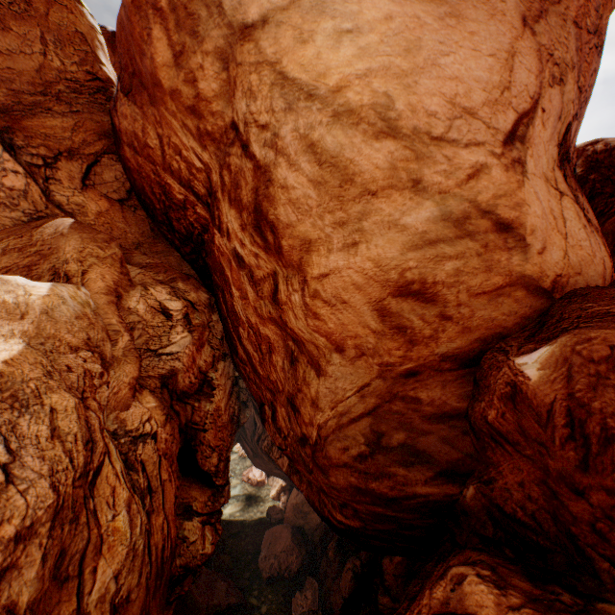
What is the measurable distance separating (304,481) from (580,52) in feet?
62.2

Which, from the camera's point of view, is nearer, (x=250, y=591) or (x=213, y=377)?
(x=213, y=377)

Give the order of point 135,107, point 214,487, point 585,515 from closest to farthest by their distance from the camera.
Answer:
point 585,515, point 135,107, point 214,487

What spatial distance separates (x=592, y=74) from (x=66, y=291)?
18.5 metres

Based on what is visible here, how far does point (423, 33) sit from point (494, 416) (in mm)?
9589

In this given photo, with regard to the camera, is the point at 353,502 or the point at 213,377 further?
the point at 213,377

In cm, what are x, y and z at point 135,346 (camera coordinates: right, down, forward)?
(-574, 129, 1023)

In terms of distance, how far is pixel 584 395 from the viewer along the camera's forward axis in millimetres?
6402

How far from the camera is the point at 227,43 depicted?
820 cm

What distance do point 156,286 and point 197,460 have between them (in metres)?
7.37

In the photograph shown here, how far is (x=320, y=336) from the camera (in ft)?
29.9

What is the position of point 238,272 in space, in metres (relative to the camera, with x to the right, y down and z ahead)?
(-2.48, -1.27, 11.11)

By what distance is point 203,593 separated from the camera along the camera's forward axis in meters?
20.4

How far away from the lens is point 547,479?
7.36m

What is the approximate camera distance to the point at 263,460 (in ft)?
62.8

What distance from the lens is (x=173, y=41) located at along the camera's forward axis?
29.6 ft

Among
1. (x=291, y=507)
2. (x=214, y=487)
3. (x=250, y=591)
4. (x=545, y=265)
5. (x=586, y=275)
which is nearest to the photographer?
(x=545, y=265)

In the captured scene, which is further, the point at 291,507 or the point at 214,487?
the point at 291,507

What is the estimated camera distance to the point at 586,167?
1897cm

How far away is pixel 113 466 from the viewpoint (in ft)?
25.7

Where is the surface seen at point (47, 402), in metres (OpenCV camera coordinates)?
(-5.51, 2.01, 6.52)

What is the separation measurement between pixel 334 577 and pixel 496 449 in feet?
65.2

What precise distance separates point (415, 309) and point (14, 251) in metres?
13.2
